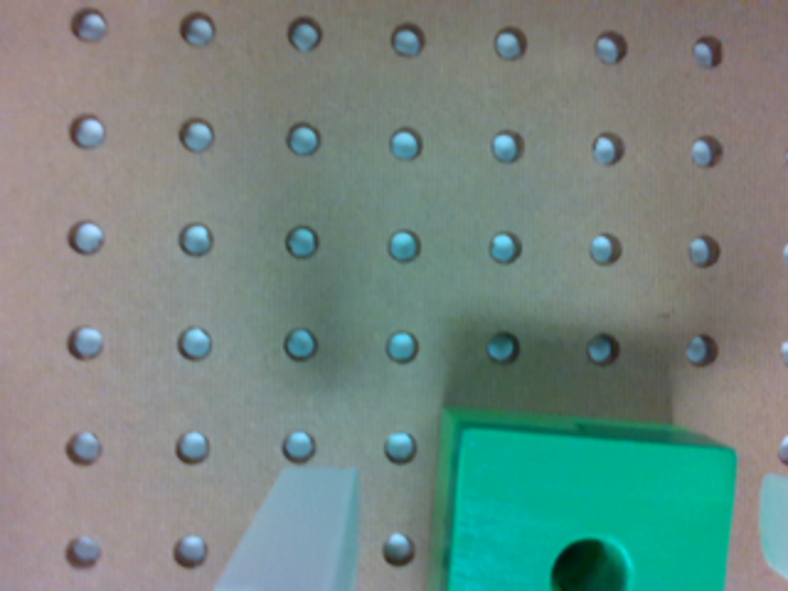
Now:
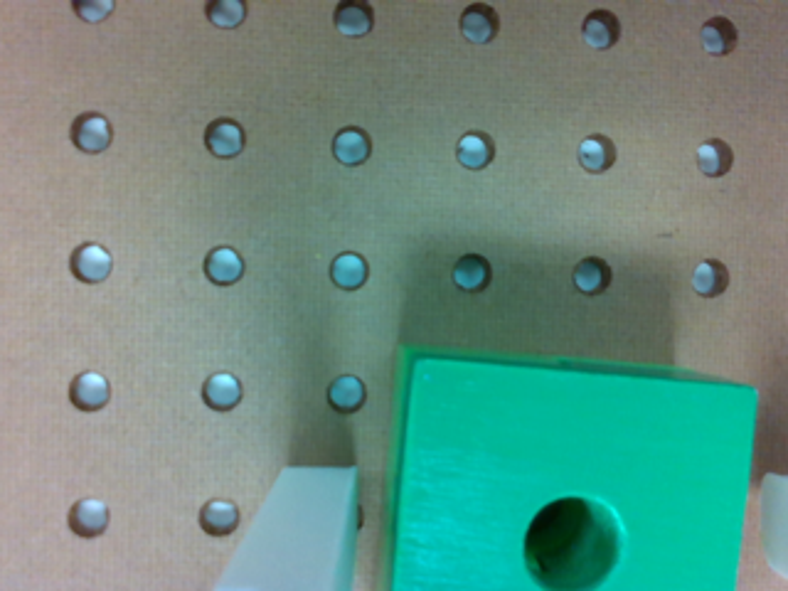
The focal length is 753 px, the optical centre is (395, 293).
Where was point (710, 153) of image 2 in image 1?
[701, 246]
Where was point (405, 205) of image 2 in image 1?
[447, 293]
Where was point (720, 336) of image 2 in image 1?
[711, 398]
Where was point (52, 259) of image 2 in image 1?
[164, 342]
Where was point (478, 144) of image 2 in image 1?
[508, 241]
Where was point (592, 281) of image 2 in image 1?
[603, 353]
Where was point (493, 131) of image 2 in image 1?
[520, 232]
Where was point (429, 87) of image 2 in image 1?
[467, 197]
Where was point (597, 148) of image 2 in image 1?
[605, 244]
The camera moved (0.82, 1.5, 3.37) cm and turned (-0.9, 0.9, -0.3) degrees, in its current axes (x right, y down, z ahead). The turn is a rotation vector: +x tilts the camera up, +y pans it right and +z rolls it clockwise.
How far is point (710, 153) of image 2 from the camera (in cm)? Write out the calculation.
Same point in image 1: (701, 246)
Lens distortion: small
Without the rotation = (701, 246) rotated by (0.9, -0.9, 0.3) degrees = (688, 236)
Disparity in y = 236 - 153 = 83 px
Pixels from centre = 236 - 293 = -57 px
Depth = (focal length · move down - pixels from centre · move ahead) / disparity = (753 · 1.5 - (-57) · 3.37) / 83 = (1129.5 - (-192.09)) / 83 = 1321.59 / 83 = 15.9 cm
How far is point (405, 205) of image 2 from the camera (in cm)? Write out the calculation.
Same point in image 1: (447, 293)
Lens distortion: small
Without the rotation = (447, 293) rotated by (0.9, -0.9, 0.3) degrees = (435, 281)
Disparity in y = 281 - 205 = 76 px
Pixels from centre = 281 - 293 = -12 px
Depth = (focal length · move down - pixels from centre · move ahead) / disparity = (753 · 1.5 - (-12) · 3.37) / 76 = (1129.5 - (-40.44)) / 76 = 1169.94 / 76 = 15.4 cm
